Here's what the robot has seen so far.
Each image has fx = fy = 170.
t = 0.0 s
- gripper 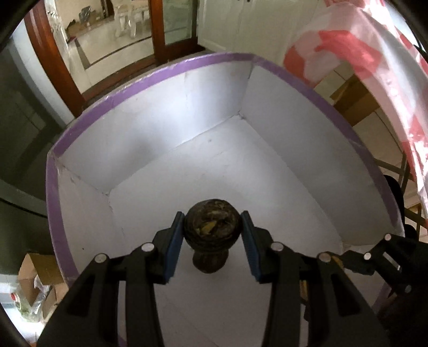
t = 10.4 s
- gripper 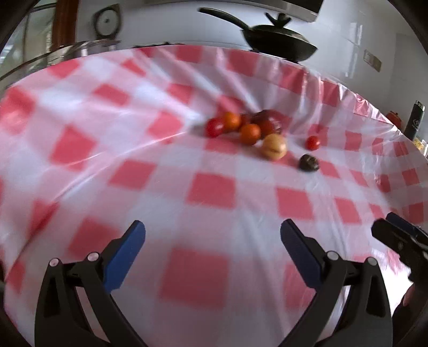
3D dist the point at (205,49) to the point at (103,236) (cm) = 34.8
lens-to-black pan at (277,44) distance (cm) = 37.5
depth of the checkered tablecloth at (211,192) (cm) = 20.0
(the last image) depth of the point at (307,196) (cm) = 21.3
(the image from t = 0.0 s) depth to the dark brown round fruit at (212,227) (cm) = 10.4
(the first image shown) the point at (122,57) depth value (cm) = 110.7
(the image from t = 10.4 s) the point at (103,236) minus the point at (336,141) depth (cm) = -18.2
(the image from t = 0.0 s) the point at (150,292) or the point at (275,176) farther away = point at (275,176)
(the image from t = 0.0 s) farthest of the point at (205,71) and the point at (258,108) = point at (258,108)
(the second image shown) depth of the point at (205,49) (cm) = 25.4
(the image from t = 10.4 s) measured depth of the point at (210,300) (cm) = 10.9
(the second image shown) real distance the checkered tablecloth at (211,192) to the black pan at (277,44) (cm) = 52.6
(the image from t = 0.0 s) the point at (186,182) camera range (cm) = 20.6
